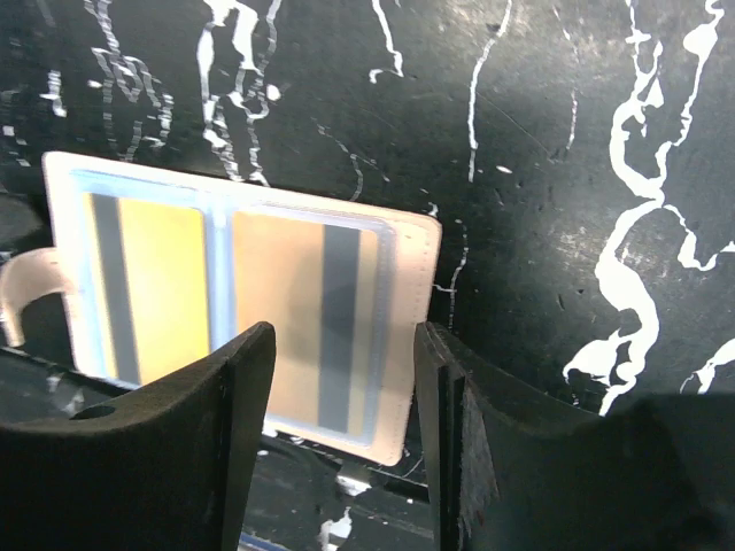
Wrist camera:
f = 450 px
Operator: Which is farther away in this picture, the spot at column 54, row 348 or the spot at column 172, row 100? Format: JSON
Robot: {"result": "spot at column 54, row 348"}
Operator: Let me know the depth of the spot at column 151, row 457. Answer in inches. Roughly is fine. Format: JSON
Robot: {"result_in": 2}
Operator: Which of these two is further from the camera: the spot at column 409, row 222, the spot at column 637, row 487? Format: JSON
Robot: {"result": "spot at column 409, row 222"}
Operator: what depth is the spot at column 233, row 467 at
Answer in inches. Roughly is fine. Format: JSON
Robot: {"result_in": 4}
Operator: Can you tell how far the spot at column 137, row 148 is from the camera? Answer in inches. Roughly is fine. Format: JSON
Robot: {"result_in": 7}
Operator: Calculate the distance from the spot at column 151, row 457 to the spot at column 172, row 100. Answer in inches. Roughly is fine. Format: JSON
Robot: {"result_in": 6}
